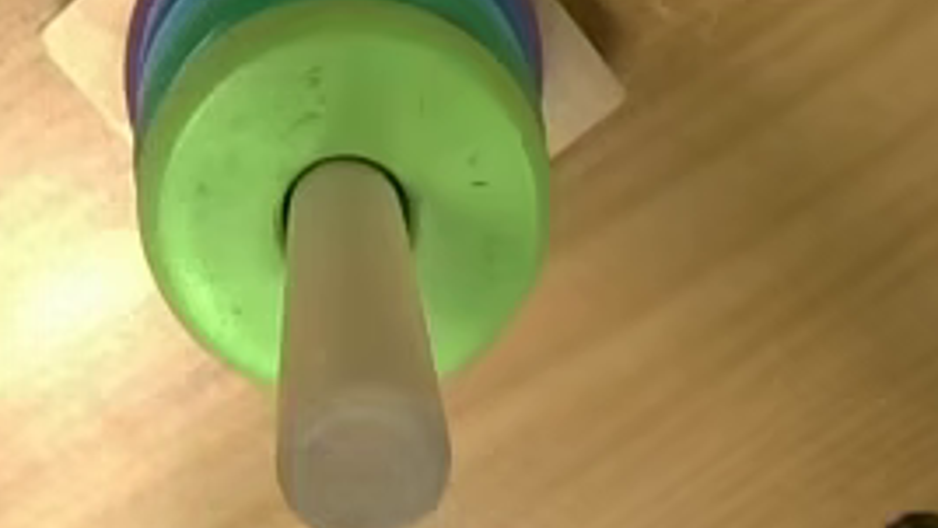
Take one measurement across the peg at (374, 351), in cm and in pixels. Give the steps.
Real size ≈ 1.3 cm
Endpoints: (281, 351), (428, 351)
Size in the image = 428 - 281 = 147 px
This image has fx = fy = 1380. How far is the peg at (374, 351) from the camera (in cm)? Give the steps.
Distance from the camera = focal length * real size / size in the image = 1380 * 1.3 / 147 = 12.2 cm
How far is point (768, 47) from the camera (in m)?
0.289
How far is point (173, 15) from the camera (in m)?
0.213
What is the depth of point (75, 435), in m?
0.305
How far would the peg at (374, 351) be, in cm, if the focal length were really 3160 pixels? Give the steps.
Distance from the camera = focal length * real size / size in the image = 3160 * 1.3 / 147 = 27.9 cm
